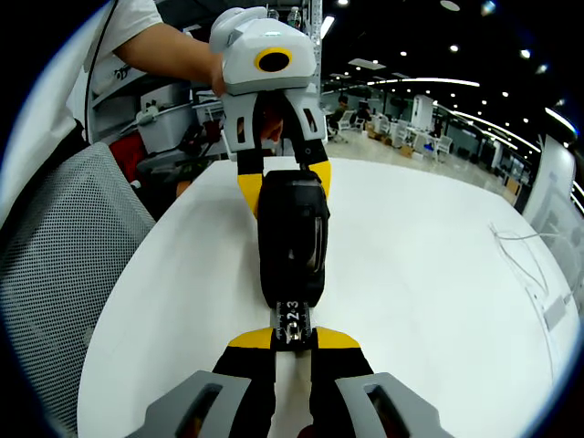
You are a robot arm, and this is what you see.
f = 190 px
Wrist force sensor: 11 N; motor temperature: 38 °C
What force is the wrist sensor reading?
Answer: 11 N
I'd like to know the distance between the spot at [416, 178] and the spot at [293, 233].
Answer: 44 centimetres
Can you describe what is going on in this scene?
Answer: Two grippers with yellow and black fingers are holding a black object with a metal end showing digits, above a white table. A person's arm reaches in from the upper left, and a grey mesh chair back is beside the table. Behind it is a large room with ceiling lights and white chairs.
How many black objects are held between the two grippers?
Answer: There is one black object held between the two grippers.
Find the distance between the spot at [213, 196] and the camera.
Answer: 29 centimetres
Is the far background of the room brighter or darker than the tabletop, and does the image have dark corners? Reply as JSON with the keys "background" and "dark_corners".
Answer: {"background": "darker", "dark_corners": true}
